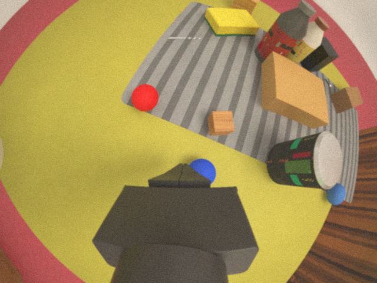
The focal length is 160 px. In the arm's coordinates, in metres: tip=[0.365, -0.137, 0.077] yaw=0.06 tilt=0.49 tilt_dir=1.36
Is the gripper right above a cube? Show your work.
Cube: pixel (221, 123)
Where the gripper would land: (180, 166)
Error right in the image ~ 0.054 m
Error up in the image ~ 0.057 m
Image right, in the arm's axes = (cos(yaw), sin(yaw)) = (cos(0.06), sin(0.06)) = (0.998, 0.060)
Image up, in the arm's axes = (-sin(yaw), cos(yaw)) = (-0.060, 0.998)
Move = error right * image right + error up * image up = 0.054 * (0.998, 0.060) + 0.057 * (-0.060, 0.998) = (0.050, 0.060) m
Target = tip + move = (0.365, -0.137) + (0.050, 0.060) = (0.415, -0.077) m
Distance to move = sqrt(0.050**2 + 0.060**2) = 0.078 m
Lined up (within 0.02 m)? 0.078 >= 0.02, so no
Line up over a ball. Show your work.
Ball: pixel (204, 169)
Where the gripper would land: (180, 166)
Error right in the image ~ 0.028 m
Error up in the image ~ -0.004 m
Image right, in the arm's axes = (cos(yaw), sin(yaw)) = (cos(0.06), sin(0.06)) = (0.998, 0.060)
Image up, in the arm's axes = (-sin(yaw), cos(yaw)) = (-0.060, 0.998)
Move = error right * image right + error up * image up = 0.028 * (0.998, 0.060) + (-0.004) * (-0.060, 0.998) = (0.028, -0.002) m
Target = tip + move = (0.365, -0.137) + (0.028, -0.002) = (0.393, -0.139) m
Distance to move = sqrt(0.028**2 + (-0.002)**2) = 0.028 m
Already lined up (within 0.02 m)? 0.028 >= 0.02, so no
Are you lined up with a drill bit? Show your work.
Drill bit: pixel (183, 38)
Where the gripper would land: (180, 166)
Error right in the image ~ 0.002 m
Error up in the image ~ 0.238 m
Image right, in the arm's axes = (cos(yaw), sin(yaw)) = (cos(0.06), sin(0.06)) = (0.998, 0.060)
Image up, in the arm's axes = (-sin(yaw), cos(yaw)) = (-0.060, 0.998)
Move = error right * image right + error up * image up = 0.002 * (0.998, 0.060) + 0.238 * (-0.060, 0.998) = (-0.012, 0.238) m
Target = tip + move = (0.365, -0.137) + (-0.012, 0.238) = (0.353, 0.101) m
Distance to move = sqrt((-0.012)**2 + 0.238**2) = 0.238 m
Lined up (within 0.02 m)? 0.238 >= 0.02, so no
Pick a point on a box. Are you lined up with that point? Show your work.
Box: pixel (292, 92)
Where the gripper would land: (180, 166)
Error right in the image ~ 0.186 m
Error up in the image ~ 0.116 m
Image right, in the arm's axes = (cos(yaw), sin(yaw)) = (cos(0.06), sin(0.06)) = (0.998, 0.060)
Image up, in the arm's axes = (-sin(yaw), cos(yaw)) = (-0.060, 0.998)
Move = error right * image right + error up * image up = 0.186 * (0.998, 0.060) + 0.116 * (-0.060, 0.998) = (0.179, 0.127) m
Target = tip + move = (0.365, -0.137) + (0.179, 0.127) = (0.544, -0.010) m
Distance to move = sqrt(0.179**2 + 0.127**2) = 0.219 m
Lined up (within 0.02 m)? 0.219 >= 0.02, so no
